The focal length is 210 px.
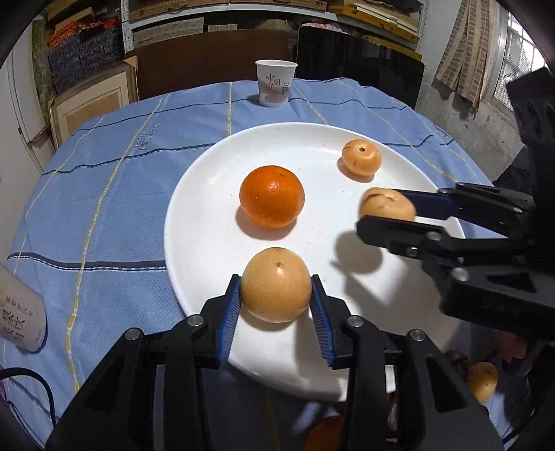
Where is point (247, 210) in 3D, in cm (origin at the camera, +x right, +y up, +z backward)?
(-1.9, 1.3, -14.6)

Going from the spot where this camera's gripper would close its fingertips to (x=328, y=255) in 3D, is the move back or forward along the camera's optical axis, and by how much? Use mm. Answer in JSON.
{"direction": "forward", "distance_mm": 27}

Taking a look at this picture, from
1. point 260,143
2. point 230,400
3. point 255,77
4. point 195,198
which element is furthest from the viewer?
point 255,77

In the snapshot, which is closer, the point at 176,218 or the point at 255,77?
the point at 176,218

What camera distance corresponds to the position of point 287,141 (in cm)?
21.9

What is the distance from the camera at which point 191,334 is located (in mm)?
68

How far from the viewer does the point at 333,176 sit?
0.698ft

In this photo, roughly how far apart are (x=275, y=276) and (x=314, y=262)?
0.199 ft

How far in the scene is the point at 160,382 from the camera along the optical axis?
0.312 feet

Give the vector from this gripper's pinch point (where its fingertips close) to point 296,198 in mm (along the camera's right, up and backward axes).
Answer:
(15, 56, -15)

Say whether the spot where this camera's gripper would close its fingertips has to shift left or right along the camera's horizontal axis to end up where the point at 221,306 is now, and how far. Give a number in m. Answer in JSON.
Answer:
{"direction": "left", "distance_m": 0.024}

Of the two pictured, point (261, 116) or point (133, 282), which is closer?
point (133, 282)

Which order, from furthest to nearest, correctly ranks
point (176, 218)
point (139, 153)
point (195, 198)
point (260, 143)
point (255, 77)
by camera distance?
point (255, 77) → point (139, 153) → point (260, 143) → point (195, 198) → point (176, 218)

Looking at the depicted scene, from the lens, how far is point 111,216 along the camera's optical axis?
0.562ft

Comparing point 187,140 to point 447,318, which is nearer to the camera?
point 447,318

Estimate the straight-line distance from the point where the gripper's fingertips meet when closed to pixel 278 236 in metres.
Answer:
0.044

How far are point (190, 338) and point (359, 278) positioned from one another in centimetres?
12.3

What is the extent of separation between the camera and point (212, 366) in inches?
2.48

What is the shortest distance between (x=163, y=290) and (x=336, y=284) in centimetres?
12.6

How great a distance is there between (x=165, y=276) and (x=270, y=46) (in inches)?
48.40

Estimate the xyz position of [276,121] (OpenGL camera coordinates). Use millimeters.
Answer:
(3, 167, -304)

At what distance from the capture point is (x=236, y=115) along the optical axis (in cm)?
31.0

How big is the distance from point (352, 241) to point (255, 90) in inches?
15.19

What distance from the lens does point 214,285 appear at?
12.6 cm

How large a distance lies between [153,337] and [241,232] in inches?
4.08

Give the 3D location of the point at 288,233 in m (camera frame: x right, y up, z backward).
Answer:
(0.010, -0.003, -0.166)

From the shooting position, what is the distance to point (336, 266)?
15.3cm
